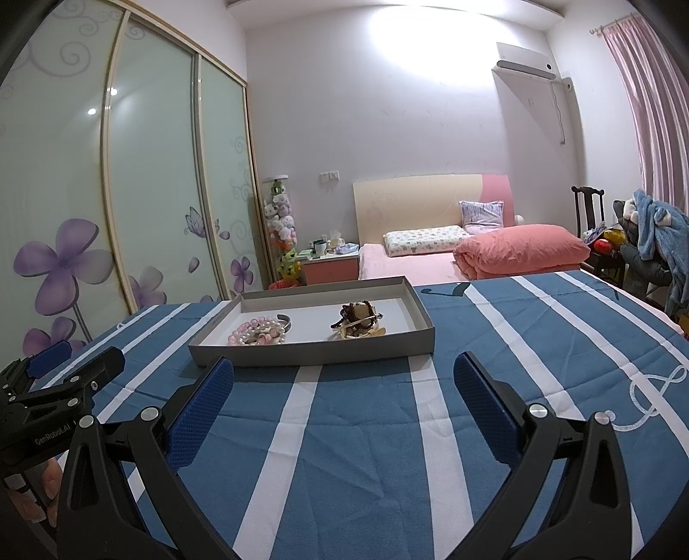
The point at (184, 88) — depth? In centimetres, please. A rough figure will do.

114 centimetres.

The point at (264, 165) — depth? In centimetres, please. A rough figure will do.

223 centimetres.

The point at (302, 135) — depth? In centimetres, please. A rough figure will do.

213 centimetres.

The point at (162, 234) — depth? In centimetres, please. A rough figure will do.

112 centimetres.

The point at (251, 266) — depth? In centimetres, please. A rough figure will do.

212 centimetres.

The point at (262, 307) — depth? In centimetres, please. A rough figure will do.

50 centimetres.

